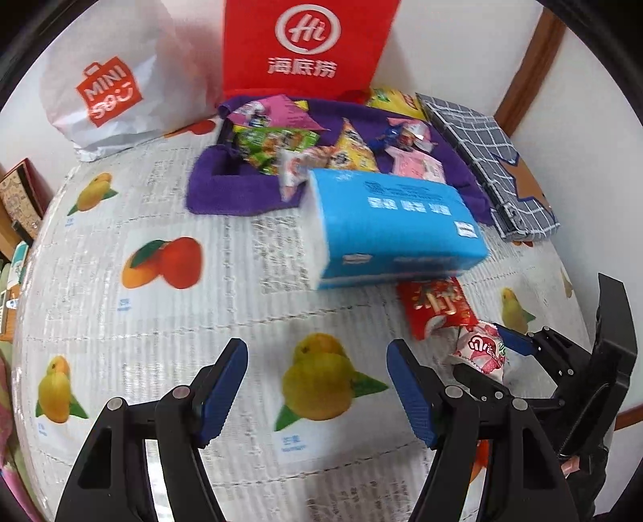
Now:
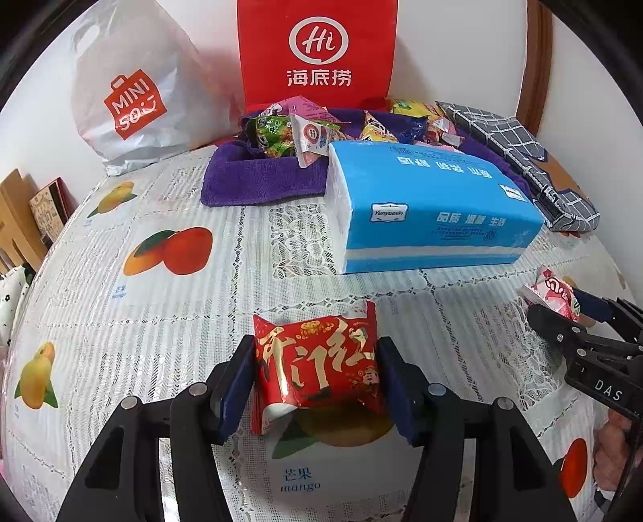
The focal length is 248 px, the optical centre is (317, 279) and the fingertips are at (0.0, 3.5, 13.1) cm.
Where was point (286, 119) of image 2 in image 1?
[267, 126]
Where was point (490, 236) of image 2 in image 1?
[438, 266]
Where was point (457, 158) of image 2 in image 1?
[423, 192]
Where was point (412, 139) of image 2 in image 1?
[385, 145]
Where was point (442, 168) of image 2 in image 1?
[406, 208]
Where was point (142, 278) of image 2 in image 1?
[144, 291]
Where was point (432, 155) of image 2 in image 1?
[400, 191]
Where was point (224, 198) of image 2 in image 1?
[209, 208]
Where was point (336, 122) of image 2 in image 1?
[316, 128]
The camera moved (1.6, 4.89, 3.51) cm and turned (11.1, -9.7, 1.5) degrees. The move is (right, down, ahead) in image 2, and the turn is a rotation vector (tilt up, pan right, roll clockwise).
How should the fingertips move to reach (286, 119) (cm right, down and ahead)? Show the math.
Match in image 1: (267, 126)
Lens distortion: too large to triangulate
Depth: about 19.0 cm
Right of the camera: about -2.8 cm
Down from the camera: about -14.6 cm
From the fingertips = (right, down, depth) - fingertips = (-2.8, -14.6, 19.0) - (0.0, 3.5, 13.1) = (-2.8, -18.1, 5.9) cm
Between the fingers? no
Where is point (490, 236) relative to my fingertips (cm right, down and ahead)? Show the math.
Match in image 1: (438, 266)
Lens distortion: too large to triangulate
Depth: about 13.3 cm
Right of the camera: about 11.5 cm
Down from the camera: about -2.8 cm
From the fingertips = (right, down, depth) - fingertips = (11.5, -2.8, 13.3) - (0.0, 3.5, 13.1) = (11.5, -6.3, 0.2) cm
Between the fingers? no
